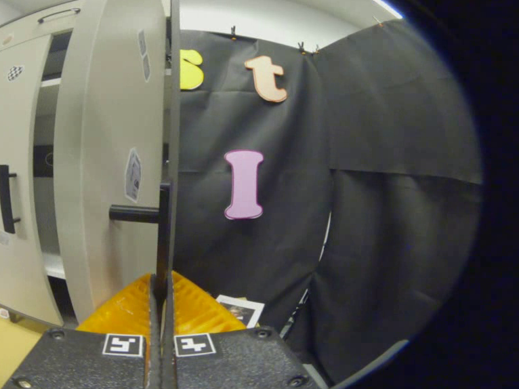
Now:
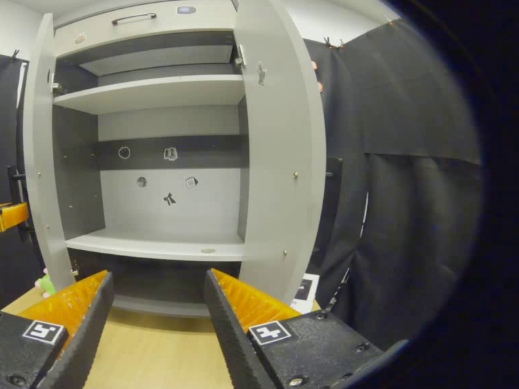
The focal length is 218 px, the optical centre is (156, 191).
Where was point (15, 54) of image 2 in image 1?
out of view
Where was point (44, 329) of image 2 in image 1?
on the gripper
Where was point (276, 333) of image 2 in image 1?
on the gripper
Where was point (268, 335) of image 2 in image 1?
on the gripper
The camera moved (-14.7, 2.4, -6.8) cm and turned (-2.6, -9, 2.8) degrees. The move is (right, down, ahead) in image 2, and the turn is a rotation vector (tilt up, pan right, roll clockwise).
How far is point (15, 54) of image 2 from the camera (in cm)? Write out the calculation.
Match in image 1: out of view, so can't triangulate
Depth by eye ≈ 83.9 cm
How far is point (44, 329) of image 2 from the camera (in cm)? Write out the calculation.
Match in image 1: it moves with the camera, so can't triangulate
Depth by eye ≈ 6.4 cm
